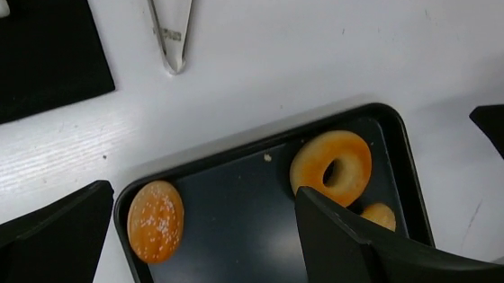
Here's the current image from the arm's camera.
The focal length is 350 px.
In this image, the depth of the matt black mat near [18, 57] is roughly 34 centimetres.
In real life, the round orange bun near [155, 221] is about 8 centimetres long.
For the round orange bun near [155, 221], the width is 5 centimetres.
